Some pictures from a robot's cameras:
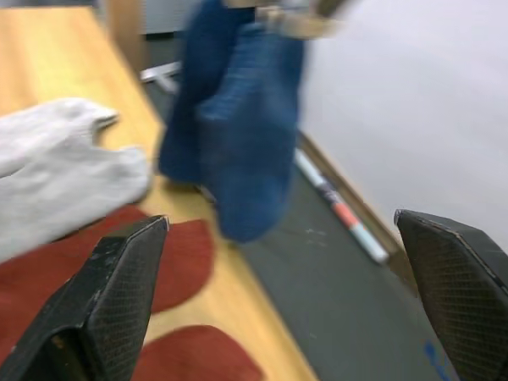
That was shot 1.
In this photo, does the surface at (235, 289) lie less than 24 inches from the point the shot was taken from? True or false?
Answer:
true
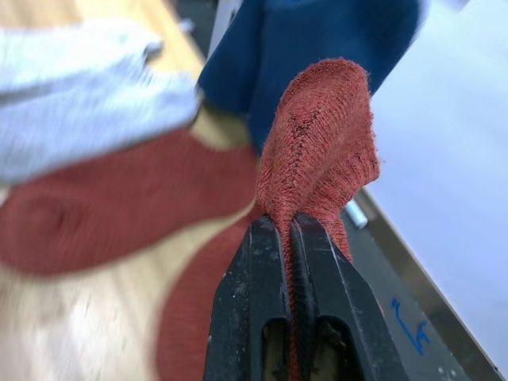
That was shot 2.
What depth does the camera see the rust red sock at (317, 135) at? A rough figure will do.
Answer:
approximately 4 inches
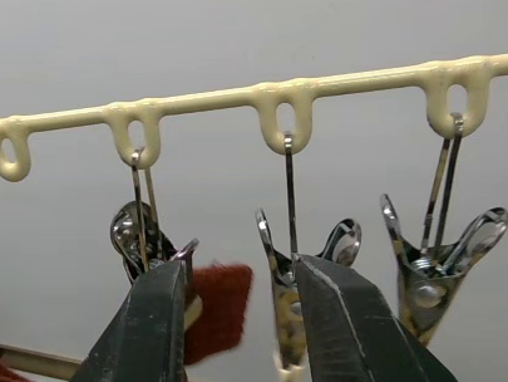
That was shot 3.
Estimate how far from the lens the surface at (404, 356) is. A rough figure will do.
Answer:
approximately 3 inches
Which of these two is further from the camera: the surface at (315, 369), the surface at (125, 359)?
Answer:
the surface at (315, 369)
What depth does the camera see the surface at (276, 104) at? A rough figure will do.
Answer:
approximately 7 inches
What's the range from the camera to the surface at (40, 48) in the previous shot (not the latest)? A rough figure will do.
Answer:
approximately 11 inches
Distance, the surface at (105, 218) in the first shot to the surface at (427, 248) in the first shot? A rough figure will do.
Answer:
approximately 10 inches
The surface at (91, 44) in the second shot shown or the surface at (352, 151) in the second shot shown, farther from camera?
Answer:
the surface at (91, 44) in the second shot shown
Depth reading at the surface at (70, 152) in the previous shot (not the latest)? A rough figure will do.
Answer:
approximately 9 inches
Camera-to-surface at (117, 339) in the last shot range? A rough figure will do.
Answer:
approximately 3 inches
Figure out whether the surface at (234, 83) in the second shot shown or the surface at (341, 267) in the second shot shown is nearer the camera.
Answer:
the surface at (341, 267) in the second shot shown
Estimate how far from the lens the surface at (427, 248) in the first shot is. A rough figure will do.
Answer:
approximately 3 inches
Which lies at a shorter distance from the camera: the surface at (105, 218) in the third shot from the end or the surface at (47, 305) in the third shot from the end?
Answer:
the surface at (47, 305) in the third shot from the end
